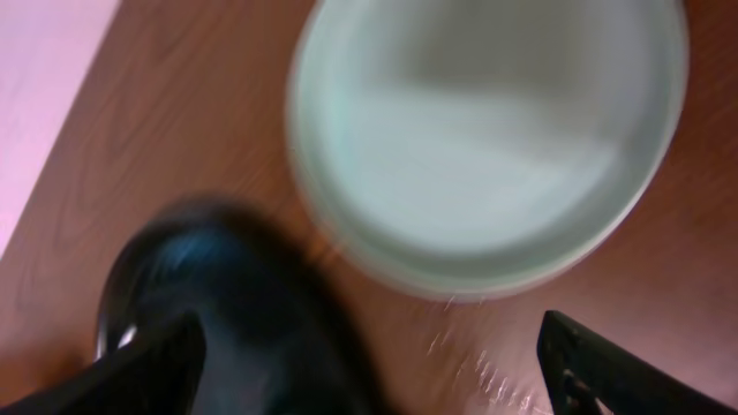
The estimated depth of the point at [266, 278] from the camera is 27.9 cm.
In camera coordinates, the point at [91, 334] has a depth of 45.9 cm.
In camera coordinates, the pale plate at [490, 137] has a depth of 19.2 cm.
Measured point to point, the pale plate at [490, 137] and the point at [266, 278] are 18.6 cm apart.
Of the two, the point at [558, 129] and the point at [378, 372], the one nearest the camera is the point at [558, 129].
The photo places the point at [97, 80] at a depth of 40.7 cm.
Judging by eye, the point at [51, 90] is 41.2 cm from the camera.
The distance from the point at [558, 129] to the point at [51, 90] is 50.9 cm.
